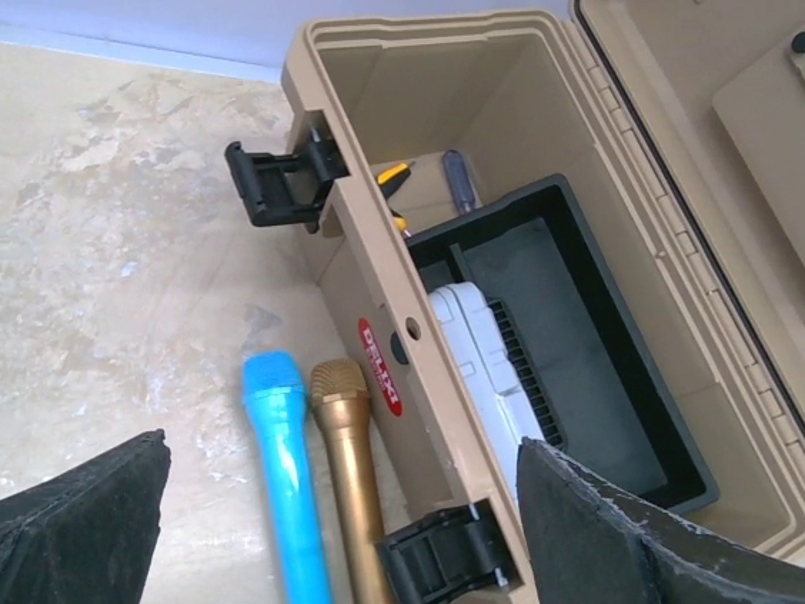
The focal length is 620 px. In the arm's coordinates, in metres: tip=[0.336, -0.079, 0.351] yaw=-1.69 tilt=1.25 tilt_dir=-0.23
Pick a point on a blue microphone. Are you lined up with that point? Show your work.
Blue microphone: pixel (276, 403)
Going straight down, the gripper lands at: (217, 549)
Offset right in the picture ≈ 0.028 m
Offset up in the picture ≈ 0.099 m
Picture right, in the arm's axes = (cos(yaw), sin(yaw)) = (cos(-1.69), sin(-1.69)) = (-0.119, -0.993)
Picture up, in the arm's axes = (-sin(yaw), cos(yaw)) = (0.993, -0.119)
Move = offset right · picture right + offset up · picture up = 0.028 · (-0.119, -0.993) + 0.099 · (0.993, -0.119) = (0.095, -0.040) m
Goal = tip + move = (0.336, -0.079) + (0.095, -0.040) = (0.431, -0.119) m
Length of the move = √(0.095² + (-0.040)²) = 0.103 m
Lined up (within 0.02 m)? 0.103 ≥ 0.02, so no
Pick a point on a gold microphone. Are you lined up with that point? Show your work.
Gold microphone: pixel (338, 384)
Going straight down, the gripper lands at: (217, 549)
Offset right in the picture ≈ 0.076 m
Offset up in the picture ≈ 0.120 m
Picture right, in the arm's axes = (cos(yaw), sin(yaw)) = (cos(-1.69), sin(-1.69)) = (-0.119, -0.993)
Picture up, in the arm's axes = (-sin(yaw), cos(yaw)) = (0.993, -0.119)
Move = offset right · picture right + offset up · picture up = 0.076 · (-0.119, -0.993) + 0.120 · (0.993, -0.119) = (0.110, -0.090) m
Goal = tip + move = (0.336, -0.079) + (0.110, -0.090) = (0.446, -0.169) m
Length of the move = √(0.110² + (-0.090)²) = 0.142 m
Lined up (within 0.02 m)? 0.142 ≥ 0.02, so no
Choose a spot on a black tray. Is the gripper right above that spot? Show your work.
Black tray: pixel (520, 249)
Going straight down, the gripper lands at: (217, 549)
Offset right in the picture ≈ 0.228 m
Offset up in the picture ≈ 0.251 m
Picture right, in the arm's axes = (cos(yaw), sin(yaw)) = (cos(-1.69), sin(-1.69)) = (-0.119, -0.993)
Picture up, in the arm's axes = (-sin(yaw), cos(yaw)) = (0.993, -0.119)
Move = offset right · picture right + offset up · picture up = 0.228 · (-0.119, -0.993) + 0.251 · (0.993, -0.119) = (0.222, -0.256) m
Goal = tip + move = (0.336, -0.079) + (0.222, -0.256) = (0.558, -0.335) m
Length of the move = √(0.222² + (-0.256)²) = 0.339 m
Lined up (within 0.02 m)? 0.339 ≥ 0.02, so no
